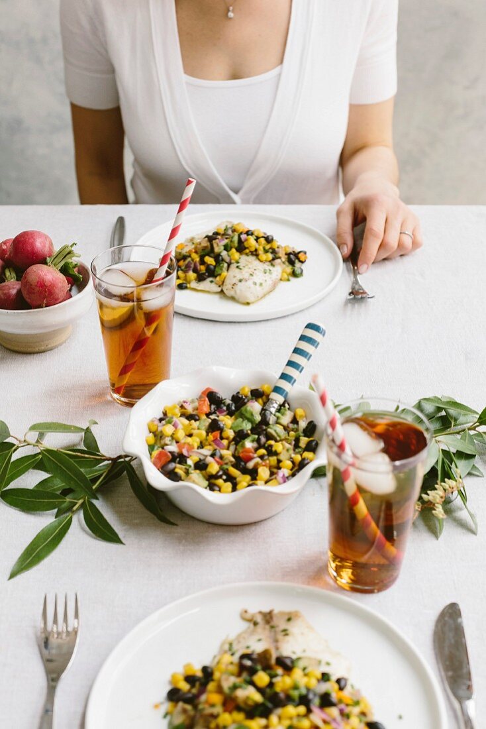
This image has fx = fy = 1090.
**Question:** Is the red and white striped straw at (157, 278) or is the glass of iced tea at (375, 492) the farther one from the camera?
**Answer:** the red and white striped straw

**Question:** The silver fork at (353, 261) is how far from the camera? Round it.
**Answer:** 128 centimeters

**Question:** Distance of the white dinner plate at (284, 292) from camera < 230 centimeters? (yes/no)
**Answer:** yes

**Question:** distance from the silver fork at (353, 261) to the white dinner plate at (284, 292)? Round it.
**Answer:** 12 centimeters

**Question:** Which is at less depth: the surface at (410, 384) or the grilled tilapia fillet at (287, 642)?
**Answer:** the grilled tilapia fillet at (287, 642)

